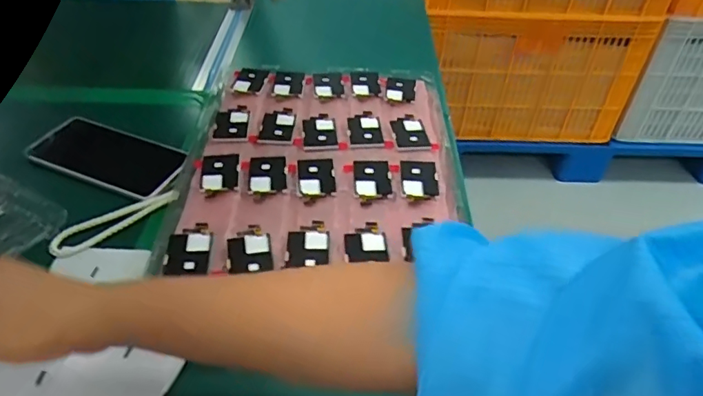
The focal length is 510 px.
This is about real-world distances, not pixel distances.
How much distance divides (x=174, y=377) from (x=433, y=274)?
0.702ft

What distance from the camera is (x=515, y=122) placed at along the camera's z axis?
4.863 ft

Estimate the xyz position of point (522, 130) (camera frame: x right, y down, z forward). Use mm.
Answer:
(503, -200, 1509)

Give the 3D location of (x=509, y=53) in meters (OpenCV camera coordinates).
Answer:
(0.399, -0.365, 1.291)

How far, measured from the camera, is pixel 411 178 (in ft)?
1.52

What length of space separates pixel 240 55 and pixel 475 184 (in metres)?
0.98

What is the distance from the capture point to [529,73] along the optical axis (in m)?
1.36

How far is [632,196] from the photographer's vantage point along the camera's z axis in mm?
1672

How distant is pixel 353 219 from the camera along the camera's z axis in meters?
0.43

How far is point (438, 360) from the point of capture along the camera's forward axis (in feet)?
0.85

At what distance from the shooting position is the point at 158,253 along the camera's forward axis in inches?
15.83

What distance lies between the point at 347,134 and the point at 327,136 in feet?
0.07

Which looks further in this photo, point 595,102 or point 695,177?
point 695,177

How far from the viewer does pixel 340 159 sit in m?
0.49

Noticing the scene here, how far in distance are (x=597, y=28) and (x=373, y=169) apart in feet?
3.59

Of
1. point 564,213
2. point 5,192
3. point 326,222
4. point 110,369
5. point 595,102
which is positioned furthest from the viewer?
point 564,213

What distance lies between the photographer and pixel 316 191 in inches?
17.61

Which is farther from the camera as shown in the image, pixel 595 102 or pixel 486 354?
pixel 595 102

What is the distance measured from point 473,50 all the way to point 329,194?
0.97 meters

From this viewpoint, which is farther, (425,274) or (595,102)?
(595,102)

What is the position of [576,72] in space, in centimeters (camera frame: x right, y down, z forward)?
(61.8, -34.5, 140.4)

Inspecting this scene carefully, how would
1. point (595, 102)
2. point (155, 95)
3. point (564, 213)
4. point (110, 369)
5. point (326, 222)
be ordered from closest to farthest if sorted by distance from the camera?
point (110, 369), point (326, 222), point (155, 95), point (595, 102), point (564, 213)

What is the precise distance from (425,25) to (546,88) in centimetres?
77.8
